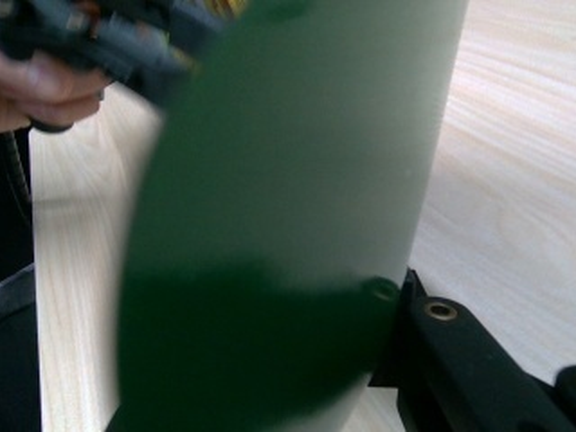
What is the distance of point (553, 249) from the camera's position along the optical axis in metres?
0.175

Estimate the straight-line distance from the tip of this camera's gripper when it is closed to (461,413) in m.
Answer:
0.064

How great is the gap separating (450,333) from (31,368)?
349 millimetres

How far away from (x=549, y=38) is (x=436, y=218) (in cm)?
19.7

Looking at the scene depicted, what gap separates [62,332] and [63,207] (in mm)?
134

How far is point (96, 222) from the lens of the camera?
1.015 feet

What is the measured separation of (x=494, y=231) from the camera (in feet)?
0.627

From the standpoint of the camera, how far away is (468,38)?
1.049 ft

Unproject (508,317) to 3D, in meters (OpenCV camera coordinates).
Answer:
(0.095, 0.044, 0.162)

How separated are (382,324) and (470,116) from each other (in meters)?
0.223

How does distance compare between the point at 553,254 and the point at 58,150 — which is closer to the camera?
the point at 553,254

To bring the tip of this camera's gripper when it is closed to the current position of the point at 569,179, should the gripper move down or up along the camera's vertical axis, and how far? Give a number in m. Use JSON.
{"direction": "up", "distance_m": 0.028}

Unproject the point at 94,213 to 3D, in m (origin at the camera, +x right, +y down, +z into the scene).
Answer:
(-0.154, -0.002, 0.318)

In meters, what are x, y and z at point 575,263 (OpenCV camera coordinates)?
(0.129, 0.021, 0.167)

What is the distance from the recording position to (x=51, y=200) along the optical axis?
13.97 inches

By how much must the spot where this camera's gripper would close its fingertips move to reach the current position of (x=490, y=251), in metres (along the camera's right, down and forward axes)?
(0.084, 0.009, 0.073)

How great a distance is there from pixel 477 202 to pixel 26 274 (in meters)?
1.288

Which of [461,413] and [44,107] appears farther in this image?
[44,107]

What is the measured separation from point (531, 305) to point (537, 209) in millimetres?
56

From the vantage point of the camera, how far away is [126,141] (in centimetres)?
38.6

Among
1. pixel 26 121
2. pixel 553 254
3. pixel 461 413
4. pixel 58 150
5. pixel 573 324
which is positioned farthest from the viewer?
pixel 58 150

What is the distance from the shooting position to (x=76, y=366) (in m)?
0.221

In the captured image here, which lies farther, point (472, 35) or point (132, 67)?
point (472, 35)

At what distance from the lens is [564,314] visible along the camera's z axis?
155mm

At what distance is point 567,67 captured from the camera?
0.844 feet

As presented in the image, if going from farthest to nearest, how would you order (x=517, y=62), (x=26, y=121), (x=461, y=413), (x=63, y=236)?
(x=63, y=236)
(x=517, y=62)
(x=26, y=121)
(x=461, y=413)

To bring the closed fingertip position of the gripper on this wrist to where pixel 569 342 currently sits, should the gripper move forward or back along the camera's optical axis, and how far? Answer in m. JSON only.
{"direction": "forward", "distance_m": 0.036}
